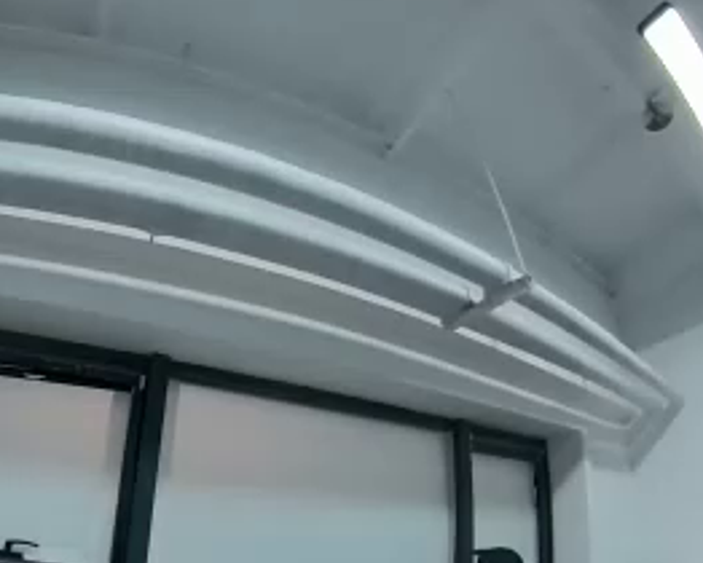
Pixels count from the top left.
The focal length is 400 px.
distance camera to the surface at column 368, row 475: 189 centimetres
distance from camera to the surface at column 430, row 430: 228 centimetres
camera range to the surface at column 336, row 384: 183 centimetres
